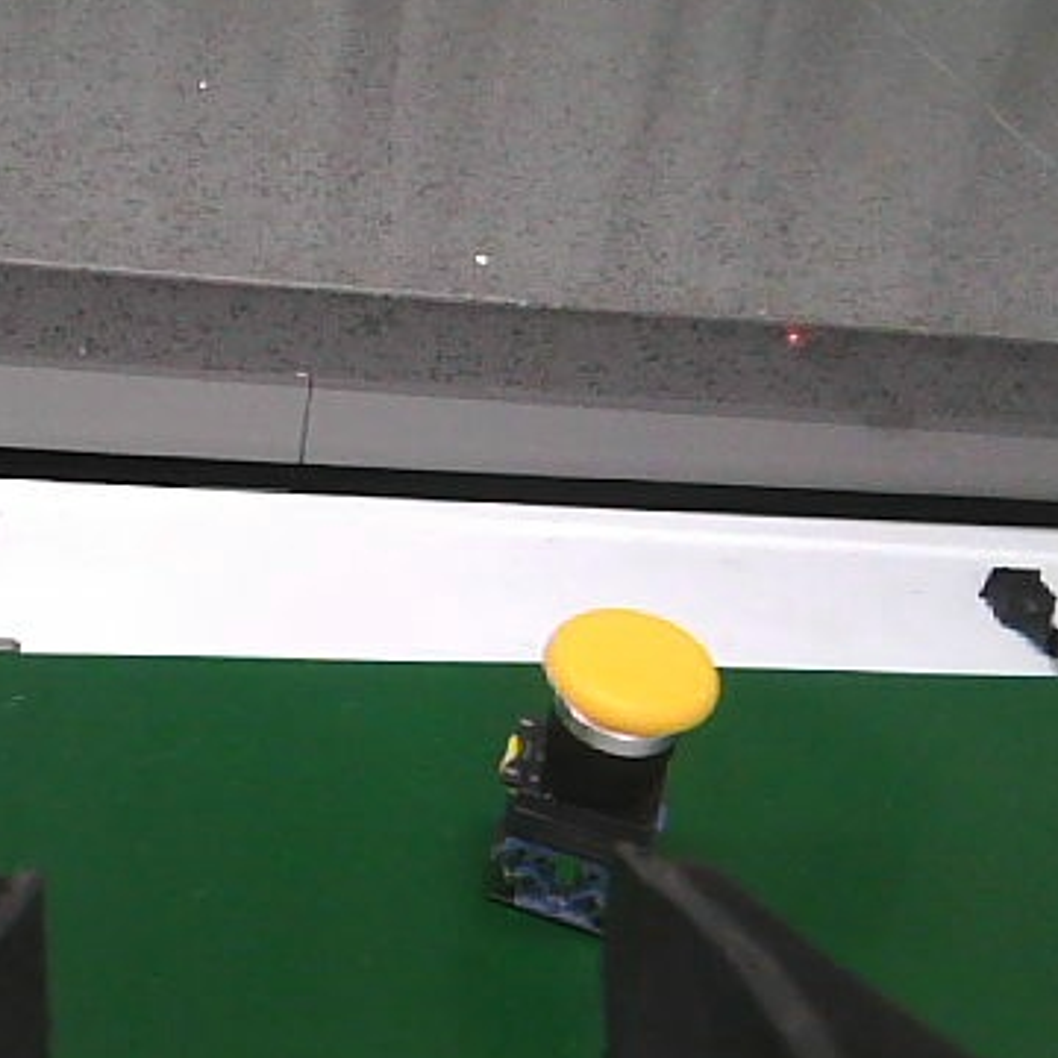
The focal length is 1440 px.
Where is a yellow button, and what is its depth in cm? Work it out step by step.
Pixel: (627, 668)
Edges: (548, 673), (718, 673)
Apparent size = 718 - 548 = 170 px
Actual size: about 3.8 cm
Distance from the camera = focal length * actual size / apparent size = 1440 * 3.8 / 170 = 32.2 cm
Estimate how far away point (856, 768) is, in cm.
41.0
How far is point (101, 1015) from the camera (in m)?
0.32
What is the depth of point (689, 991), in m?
0.10
